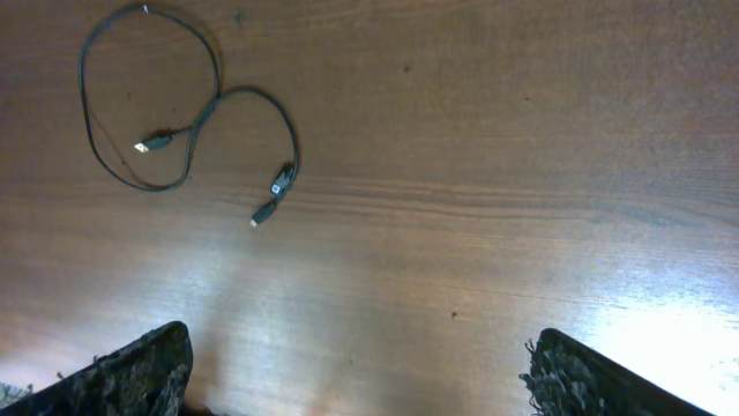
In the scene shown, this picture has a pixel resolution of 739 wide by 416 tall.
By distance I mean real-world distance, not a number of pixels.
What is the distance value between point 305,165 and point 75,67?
0.330 metres

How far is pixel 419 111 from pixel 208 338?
0.403 meters

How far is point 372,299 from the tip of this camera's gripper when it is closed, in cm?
30.4

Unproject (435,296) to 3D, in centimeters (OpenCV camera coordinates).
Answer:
(6.8, 8.7, 36.6)

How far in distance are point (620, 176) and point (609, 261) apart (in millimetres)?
71

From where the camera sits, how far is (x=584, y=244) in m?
0.307

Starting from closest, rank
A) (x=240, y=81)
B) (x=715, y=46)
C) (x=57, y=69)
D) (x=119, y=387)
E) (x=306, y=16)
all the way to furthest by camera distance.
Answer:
(x=119, y=387) → (x=715, y=46) → (x=306, y=16) → (x=240, y=81) → (x=57, y=69)

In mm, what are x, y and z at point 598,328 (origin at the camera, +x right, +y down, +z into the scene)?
(201, 105, 321)

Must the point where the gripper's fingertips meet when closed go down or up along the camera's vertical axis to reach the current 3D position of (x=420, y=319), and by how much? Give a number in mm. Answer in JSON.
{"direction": "down", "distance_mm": 79}

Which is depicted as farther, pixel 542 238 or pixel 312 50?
pixel 312 50

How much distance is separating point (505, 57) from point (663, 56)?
0.104 meters

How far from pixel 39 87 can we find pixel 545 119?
604 mm

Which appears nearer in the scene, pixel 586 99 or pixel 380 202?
pixel 586 99

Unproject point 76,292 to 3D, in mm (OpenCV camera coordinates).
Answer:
(-450, 133, 576)

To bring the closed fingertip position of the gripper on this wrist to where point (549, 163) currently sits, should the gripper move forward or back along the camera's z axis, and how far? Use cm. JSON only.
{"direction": "forward", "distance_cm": 20.6}

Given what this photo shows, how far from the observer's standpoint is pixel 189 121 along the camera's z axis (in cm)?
41.5

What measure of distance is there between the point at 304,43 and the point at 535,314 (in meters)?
0.326

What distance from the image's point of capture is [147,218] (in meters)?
0.478

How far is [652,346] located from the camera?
309 millimetres

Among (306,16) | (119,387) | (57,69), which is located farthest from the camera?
(57,69)

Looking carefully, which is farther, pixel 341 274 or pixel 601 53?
pixel 341 274

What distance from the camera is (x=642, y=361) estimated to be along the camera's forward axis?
315 millimetres

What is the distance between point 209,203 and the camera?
435 mm

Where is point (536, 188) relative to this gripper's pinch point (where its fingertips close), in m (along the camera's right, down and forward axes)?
(0.141, -0.050, 0.214)

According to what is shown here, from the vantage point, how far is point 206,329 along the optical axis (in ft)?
1.622

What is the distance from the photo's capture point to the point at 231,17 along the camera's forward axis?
364 mm

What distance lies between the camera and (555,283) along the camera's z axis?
1.061 ft
